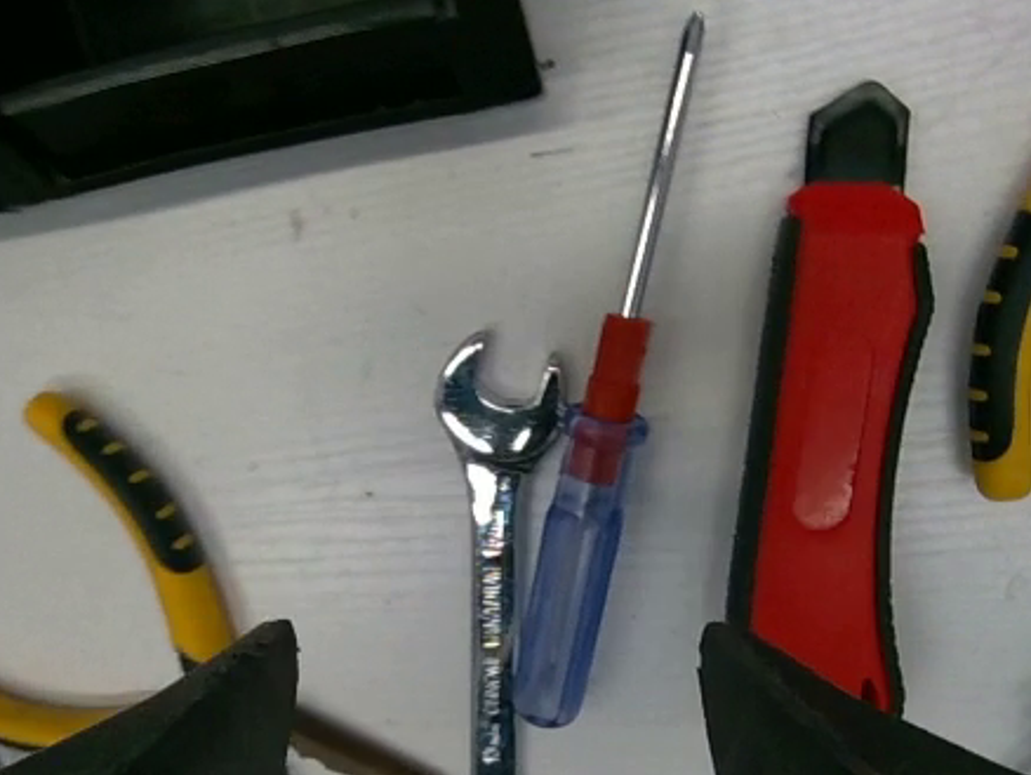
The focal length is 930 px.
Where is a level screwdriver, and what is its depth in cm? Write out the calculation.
Position in the image: (584, 519)
Edges: (536, 721), (702, 17)
Size in the image = √((702 - 536)² + (721 - 17)²) = 723 px
Real size ≈ 16.4 cm
Distance from the camera = focal length × real size / size in the image = 930 × 16.4 / 723 = 21.1 cm
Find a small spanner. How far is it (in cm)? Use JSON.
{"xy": [502, 441], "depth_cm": 22.3}
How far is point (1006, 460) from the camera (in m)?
0.191
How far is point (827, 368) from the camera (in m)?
0.190
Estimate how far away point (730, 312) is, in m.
0.207
